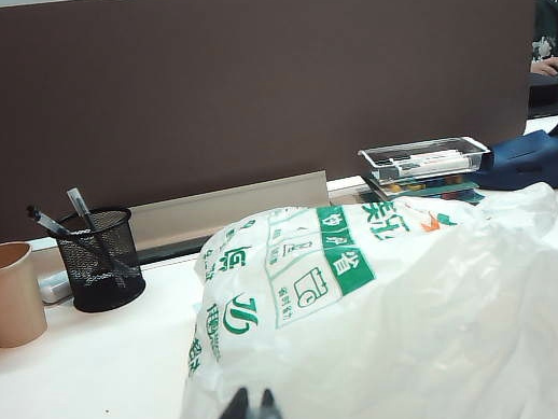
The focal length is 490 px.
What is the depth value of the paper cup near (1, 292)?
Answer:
19.8 inches
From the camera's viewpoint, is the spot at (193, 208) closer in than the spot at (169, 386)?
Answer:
No
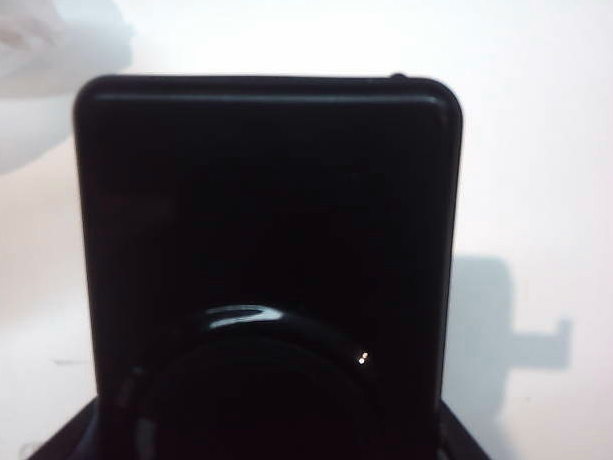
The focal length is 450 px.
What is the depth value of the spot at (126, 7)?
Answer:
8.0 inches
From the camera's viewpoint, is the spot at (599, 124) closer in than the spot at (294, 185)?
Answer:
No
